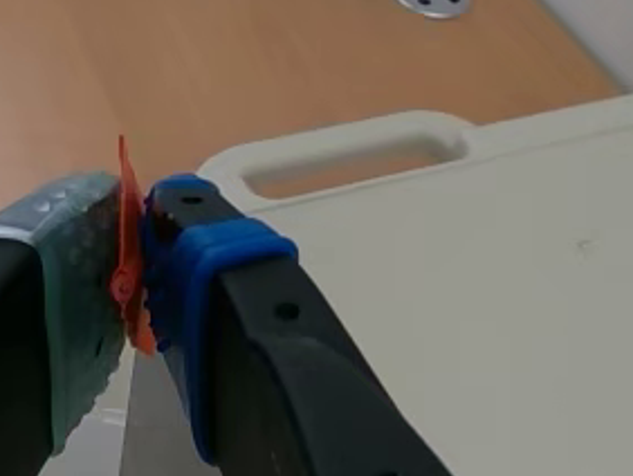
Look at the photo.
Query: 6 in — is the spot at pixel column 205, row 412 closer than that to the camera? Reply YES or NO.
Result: YES
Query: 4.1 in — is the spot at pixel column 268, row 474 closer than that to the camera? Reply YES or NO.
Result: YES
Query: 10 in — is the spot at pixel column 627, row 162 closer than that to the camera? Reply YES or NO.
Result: NO
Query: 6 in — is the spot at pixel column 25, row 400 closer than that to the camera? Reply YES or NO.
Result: YES
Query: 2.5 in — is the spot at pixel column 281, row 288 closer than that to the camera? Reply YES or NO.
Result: NO
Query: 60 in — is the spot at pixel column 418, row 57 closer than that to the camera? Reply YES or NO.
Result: YES
